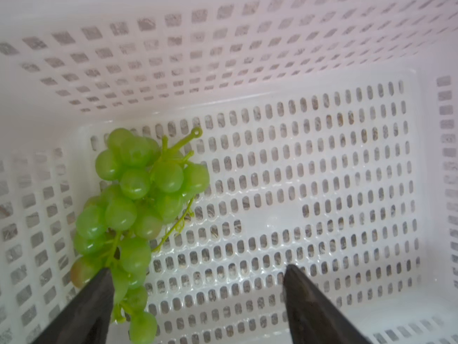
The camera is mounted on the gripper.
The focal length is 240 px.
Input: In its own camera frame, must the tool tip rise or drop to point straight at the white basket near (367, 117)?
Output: Up, in the image.
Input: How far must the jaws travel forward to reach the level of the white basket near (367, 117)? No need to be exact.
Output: 0.12 m along the approach axis.
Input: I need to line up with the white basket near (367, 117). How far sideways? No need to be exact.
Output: Looks like 0.14 m right.
